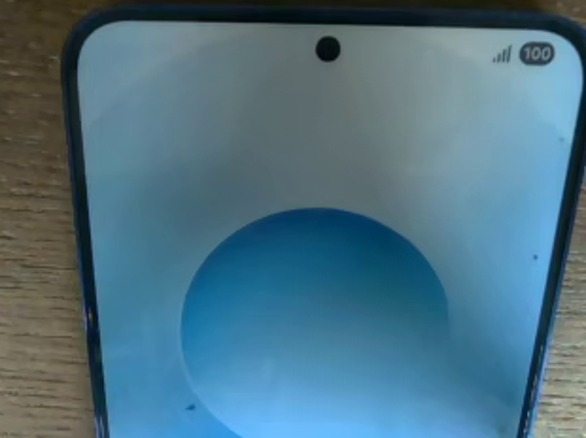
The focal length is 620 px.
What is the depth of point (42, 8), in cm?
9.5
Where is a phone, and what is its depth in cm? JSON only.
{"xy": [327, 155], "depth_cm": 9.3}
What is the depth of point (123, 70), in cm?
8.9
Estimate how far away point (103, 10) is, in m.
0.09
